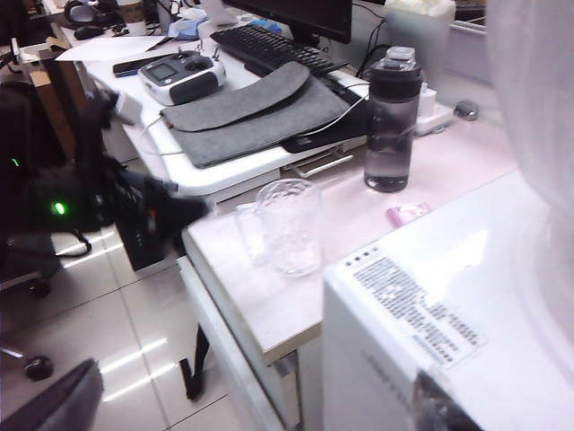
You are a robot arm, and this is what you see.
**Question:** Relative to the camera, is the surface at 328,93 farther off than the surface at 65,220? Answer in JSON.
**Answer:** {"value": true}

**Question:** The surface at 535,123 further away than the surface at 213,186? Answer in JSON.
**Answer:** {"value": false}

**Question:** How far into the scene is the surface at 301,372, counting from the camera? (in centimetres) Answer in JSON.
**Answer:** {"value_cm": 48.2}

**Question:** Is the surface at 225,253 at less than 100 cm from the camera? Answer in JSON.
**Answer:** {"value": true}

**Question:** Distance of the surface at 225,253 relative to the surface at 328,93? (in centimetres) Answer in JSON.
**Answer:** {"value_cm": 34.8}

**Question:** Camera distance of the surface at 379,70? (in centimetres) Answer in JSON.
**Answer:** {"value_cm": 53.7}

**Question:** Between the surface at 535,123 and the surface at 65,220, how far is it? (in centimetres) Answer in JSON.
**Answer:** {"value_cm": 35.3}

